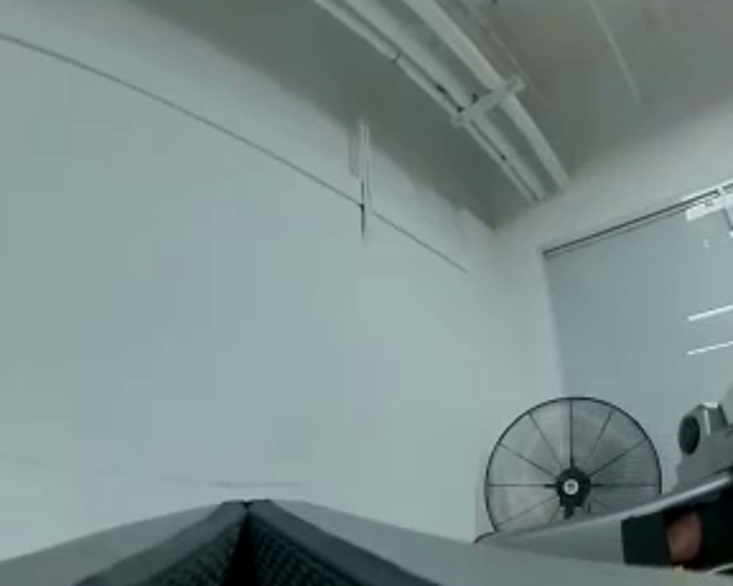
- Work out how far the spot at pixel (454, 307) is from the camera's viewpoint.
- approx. 2.103 m
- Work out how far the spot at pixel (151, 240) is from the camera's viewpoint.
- approx. 0.904 m
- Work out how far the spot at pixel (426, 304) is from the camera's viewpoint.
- approx. 1.888 m
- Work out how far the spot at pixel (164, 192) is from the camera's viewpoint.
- approx. 0.976 m
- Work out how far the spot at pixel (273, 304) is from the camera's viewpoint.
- approx. 1.170 m
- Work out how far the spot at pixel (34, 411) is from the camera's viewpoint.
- approx. 0.572 m
